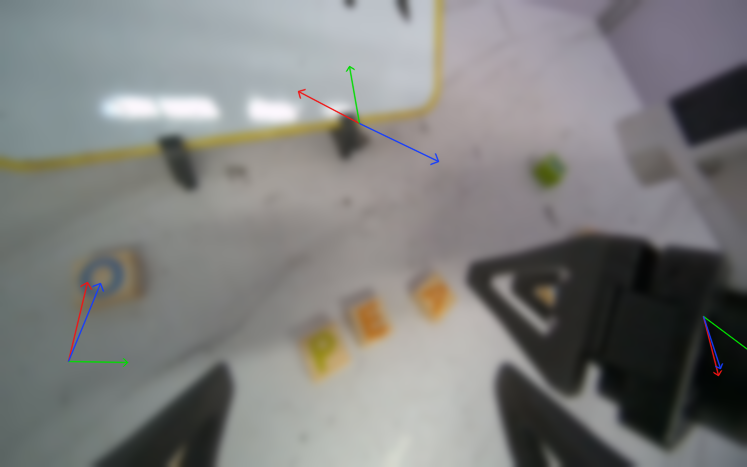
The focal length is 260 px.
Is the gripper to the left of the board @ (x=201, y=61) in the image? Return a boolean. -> false
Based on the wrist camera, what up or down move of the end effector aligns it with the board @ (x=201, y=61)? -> 105 millimeters up
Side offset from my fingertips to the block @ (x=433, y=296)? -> 58 millimeters right
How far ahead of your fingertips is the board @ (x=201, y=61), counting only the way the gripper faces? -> 157 millimeters
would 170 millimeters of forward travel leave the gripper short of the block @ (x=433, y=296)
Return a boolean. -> false
